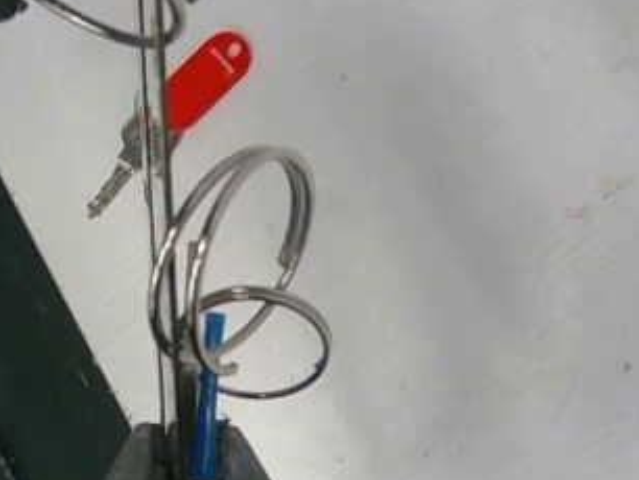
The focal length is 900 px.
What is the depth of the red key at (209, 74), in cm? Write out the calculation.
Real size ~ 4.3 cm
Edges: (168, 116), (245, 39)
Apparent size = sqrt((245 - 168)**2 + (116 - 39)**2) = 109 px
Depth = focal length * real size / apparent size = 900 * 4.3 / 109 = 35.5 cm
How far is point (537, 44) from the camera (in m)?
0.32
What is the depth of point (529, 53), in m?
0.32
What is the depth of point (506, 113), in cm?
32.0
